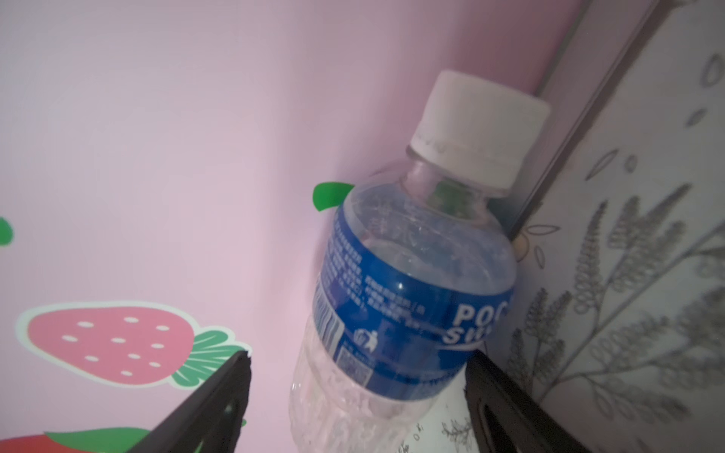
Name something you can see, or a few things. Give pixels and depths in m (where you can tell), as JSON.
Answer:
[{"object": "pink wall", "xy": [157, 157], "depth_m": 0.087}, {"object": "table", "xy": [628, 275], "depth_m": 0.063}, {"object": "clear bottle", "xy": [412, 293]}]

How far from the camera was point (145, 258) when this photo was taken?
0.106 metres

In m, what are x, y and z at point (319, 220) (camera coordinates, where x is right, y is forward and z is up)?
(-0.018, 0.114, 0.000)

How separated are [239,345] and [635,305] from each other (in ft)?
0.544

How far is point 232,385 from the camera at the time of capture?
81 millimetres

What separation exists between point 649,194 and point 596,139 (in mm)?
19

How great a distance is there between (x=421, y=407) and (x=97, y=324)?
0.482 ft

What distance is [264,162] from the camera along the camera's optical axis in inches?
3.78

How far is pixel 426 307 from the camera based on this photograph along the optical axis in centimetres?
6.8

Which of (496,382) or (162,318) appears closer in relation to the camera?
(496,382)

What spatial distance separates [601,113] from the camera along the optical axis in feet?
0.236

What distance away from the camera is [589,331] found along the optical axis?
0.069 meters

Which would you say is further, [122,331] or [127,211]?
[122,331]

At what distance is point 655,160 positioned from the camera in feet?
0.198

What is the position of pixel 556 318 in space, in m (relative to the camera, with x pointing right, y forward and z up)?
(0.060, 0.077, -0.028)

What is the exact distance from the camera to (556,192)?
3.18 inches

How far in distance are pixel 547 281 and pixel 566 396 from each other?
0.030 m
